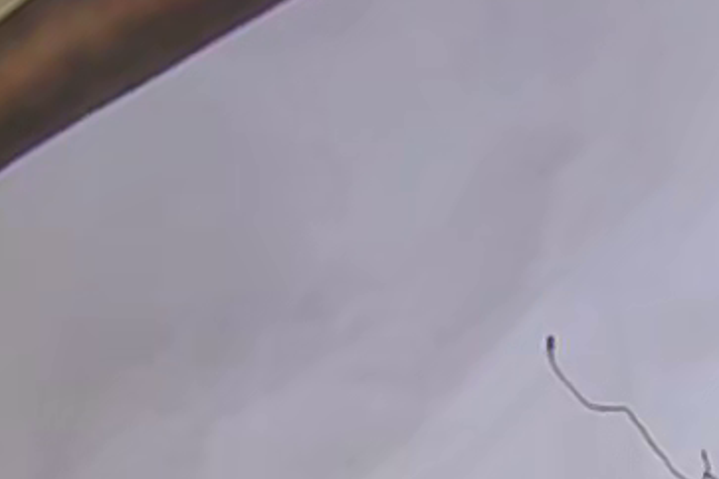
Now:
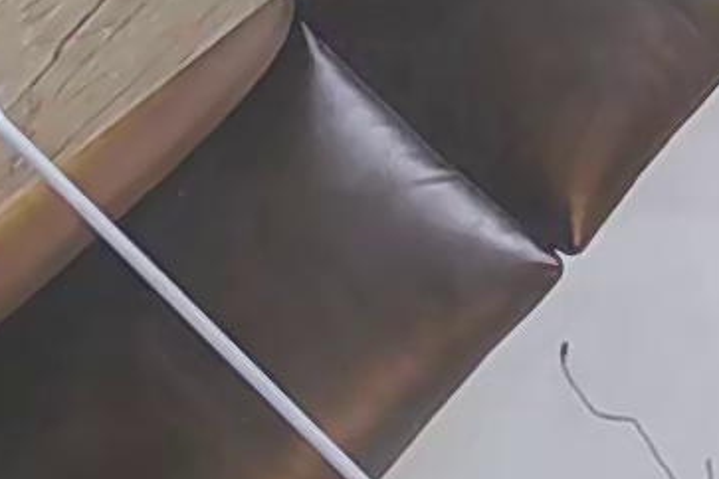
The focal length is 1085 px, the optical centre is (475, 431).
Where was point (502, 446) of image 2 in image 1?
[402, 34]
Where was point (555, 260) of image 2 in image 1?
out of view
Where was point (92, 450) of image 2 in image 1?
out of view
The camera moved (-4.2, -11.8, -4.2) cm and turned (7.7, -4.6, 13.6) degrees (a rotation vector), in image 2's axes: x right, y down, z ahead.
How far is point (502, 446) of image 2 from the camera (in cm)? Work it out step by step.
Match in image 1: (402, 34)
Lens distortion: small
Without the rotation = (402, 34) rotated by (-7.7, 4.6, -13.6) degrees = (419, 210)
Shift in y = 210 - 446 = -236 px
Pixels from centre = 210 - 431 = -221 px
Depth = (focal length * move down - pixels from centre * move ahead) / shift = (1085 * (-11.8) - (-221) * (-4.2)) / (-236) = (-12803 - 928.2) / (-236) = -13731.2 / (-236) = 58.2 cm
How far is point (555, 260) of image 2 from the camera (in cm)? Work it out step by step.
Match in image 1: out of view, so can't triangulate
Depth ~ 61.6 cm
